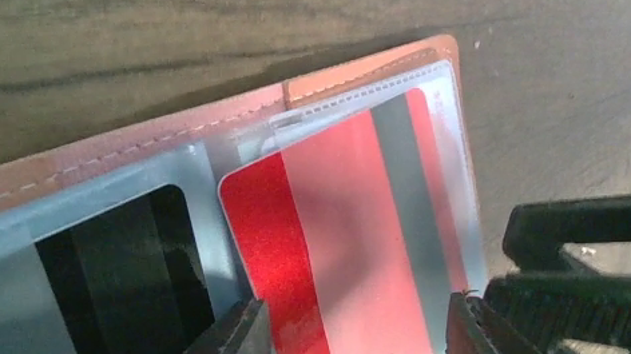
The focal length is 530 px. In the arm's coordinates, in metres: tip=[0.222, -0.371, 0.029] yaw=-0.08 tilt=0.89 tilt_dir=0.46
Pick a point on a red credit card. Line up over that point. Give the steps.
Red credit card: pixel (342, 222)
Spot straight below the gripper: (314, 314)
Gap right in the image: about 0.008 m
Gap up in the image: about 0.018 m
Image right, in the arm's axes = (cos(yaw), sin(yaw)) = (cos(-0.08), sin(-0.08)) = (0.997, -0.080)
Image up, in the arm's axes = (-sin(yaw), cos(yaw)) = (0.080, 0.997)
Move = gap right * image right + gap up * image up = 0.008 * (0.997, -0.080) + 0.018 * (0.080, 0.997) = (0.009, 0.017) m
Goal = tip + move = (0.222, -0.371) + (0.009, 0.017) = (0.231, -0.354) m
Length of the move = sqrt(0.009^2 + 0.017^2) = 0.019 m
Lined up before the move (within 0.02 m)? 0.019 < 0.02, so yes
